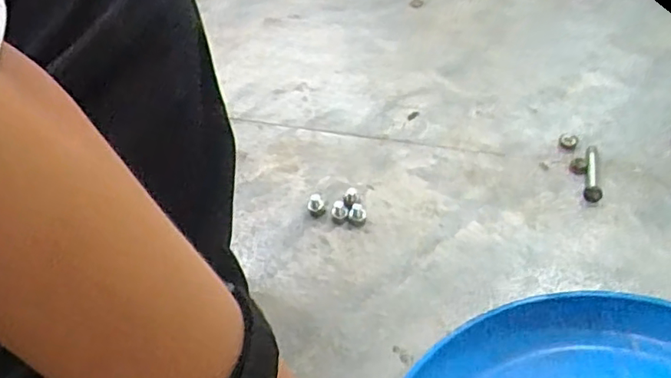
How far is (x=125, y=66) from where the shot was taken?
306 mm

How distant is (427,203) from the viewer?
1.563 feet

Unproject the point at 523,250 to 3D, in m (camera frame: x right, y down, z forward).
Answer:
(0.143, 0.047, 0.435)

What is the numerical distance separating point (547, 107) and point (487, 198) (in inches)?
5.20

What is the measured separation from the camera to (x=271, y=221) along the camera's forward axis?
0.48 meters

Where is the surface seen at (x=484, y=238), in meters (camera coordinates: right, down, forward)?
(0.117, 0.039, 0.446)

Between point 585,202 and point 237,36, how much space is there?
430 mm

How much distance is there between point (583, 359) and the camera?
0.37 m

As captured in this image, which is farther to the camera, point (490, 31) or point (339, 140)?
point (490, 31)

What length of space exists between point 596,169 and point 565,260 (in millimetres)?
101

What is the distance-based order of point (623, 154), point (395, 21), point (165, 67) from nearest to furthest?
point (165, 67) → point (623, 154) → point (395, 21)

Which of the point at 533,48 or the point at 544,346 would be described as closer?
the point at 544,346

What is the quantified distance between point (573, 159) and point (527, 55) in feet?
0.52

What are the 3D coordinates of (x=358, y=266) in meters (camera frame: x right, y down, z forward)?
(0.017, 0.060, 0.440)

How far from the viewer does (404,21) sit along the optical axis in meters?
0.67

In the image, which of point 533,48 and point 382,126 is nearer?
point 382,126

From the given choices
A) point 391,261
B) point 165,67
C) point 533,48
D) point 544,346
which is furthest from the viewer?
point 533,48

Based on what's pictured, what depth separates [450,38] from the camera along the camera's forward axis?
634 millimetres

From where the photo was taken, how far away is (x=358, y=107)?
0.57 metres

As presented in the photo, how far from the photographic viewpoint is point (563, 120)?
0.53 metres

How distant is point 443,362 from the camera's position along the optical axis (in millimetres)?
360

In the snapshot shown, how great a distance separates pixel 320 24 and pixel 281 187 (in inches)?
10.64

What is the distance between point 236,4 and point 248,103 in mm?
213
